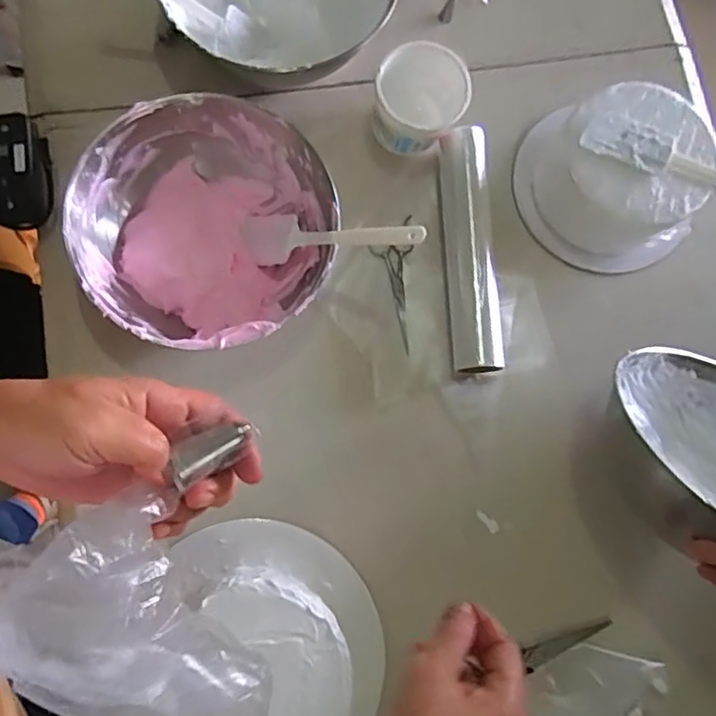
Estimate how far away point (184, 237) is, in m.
0.55
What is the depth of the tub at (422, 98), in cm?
63.7
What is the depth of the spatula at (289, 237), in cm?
55.6
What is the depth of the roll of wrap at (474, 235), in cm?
63.8
